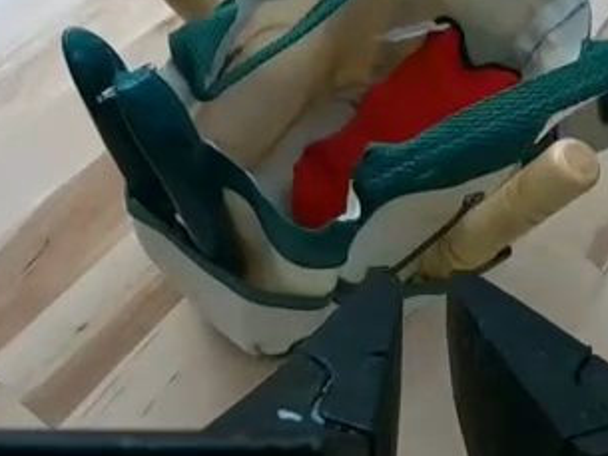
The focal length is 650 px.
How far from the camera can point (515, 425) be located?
0.229 feet

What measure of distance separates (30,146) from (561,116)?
27.4 cm

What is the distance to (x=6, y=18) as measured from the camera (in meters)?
0.384

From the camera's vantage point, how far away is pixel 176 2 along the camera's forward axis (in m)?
0.235

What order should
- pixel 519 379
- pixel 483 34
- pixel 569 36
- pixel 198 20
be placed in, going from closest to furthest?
pixel 519 379
pixel 198 20
pixel 569 36
pixel 483 34

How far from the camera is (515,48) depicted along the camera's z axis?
29.3 centimetres

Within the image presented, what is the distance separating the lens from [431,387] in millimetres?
340

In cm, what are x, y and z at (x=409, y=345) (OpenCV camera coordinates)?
(5.7, 6.3, 34.7)

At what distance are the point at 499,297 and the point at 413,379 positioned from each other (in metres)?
0.263

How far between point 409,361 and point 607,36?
0.312 m

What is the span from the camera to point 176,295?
33.7 centimetres

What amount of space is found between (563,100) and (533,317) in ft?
0.456

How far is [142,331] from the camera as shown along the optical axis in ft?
1.071

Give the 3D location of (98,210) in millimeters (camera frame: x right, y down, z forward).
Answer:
(-106, -10, 348)

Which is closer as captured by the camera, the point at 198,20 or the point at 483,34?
the point at 198,20

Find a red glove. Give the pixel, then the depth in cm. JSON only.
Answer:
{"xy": [413, 108], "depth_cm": 29.5}

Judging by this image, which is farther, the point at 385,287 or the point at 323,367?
the point at 385,287

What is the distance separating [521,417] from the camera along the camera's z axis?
6.7 centimetres
